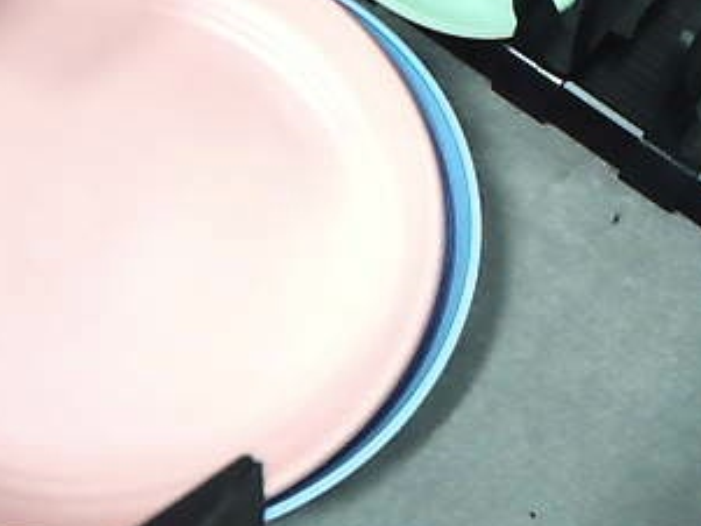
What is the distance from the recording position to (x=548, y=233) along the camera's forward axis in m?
0.356

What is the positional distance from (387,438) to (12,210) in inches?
5.48

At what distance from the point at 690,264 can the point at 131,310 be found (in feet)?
0.608

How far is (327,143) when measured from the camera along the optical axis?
14.15 inches

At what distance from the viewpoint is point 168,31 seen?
1.214ft

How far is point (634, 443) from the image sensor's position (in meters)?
0.329

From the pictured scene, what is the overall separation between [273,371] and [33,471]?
7.2 centimetres

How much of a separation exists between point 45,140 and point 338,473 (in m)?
0.146

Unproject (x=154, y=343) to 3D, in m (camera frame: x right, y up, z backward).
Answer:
(-0.059, -0.024, -0.334)

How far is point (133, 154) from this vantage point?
1.170 ft

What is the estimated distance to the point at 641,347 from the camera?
1.118 ft

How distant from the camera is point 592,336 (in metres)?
0.342

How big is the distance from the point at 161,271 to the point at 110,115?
0.190 feet

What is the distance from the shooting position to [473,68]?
380 millimetres

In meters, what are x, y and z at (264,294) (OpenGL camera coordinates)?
(-0.027, -0.010, -0.340)

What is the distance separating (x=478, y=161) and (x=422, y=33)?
55 mm

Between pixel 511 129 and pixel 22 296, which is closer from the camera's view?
pixel 22 296

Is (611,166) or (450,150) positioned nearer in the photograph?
(450,150)

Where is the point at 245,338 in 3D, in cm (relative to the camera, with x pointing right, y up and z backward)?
(-3.2, -2.3, -33.4)

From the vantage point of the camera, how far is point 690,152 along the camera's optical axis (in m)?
0.341

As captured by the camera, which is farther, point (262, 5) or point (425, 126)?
point (262, 5)
